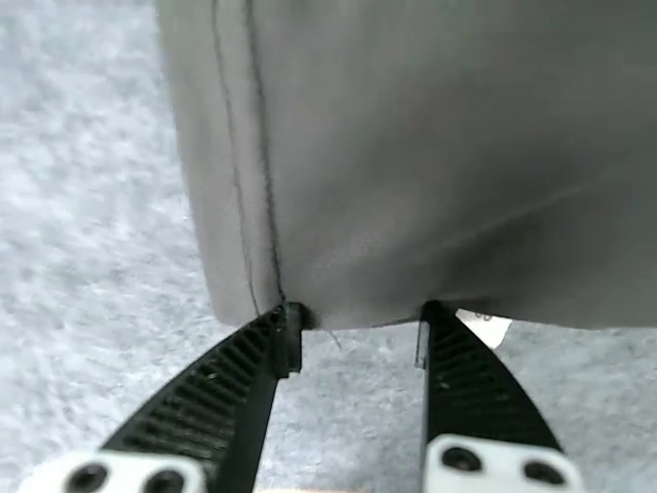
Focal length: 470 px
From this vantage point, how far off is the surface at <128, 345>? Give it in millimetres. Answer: roughly 139 millimetres
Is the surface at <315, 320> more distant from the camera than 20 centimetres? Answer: no
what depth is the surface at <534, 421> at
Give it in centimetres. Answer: roughly 8 centimetres
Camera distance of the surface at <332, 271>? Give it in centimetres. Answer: roughly 13 centimetres
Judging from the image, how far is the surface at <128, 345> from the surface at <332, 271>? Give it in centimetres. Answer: roughly 7 centimetres
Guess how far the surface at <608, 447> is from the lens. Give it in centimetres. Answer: roughly 17 centimetres
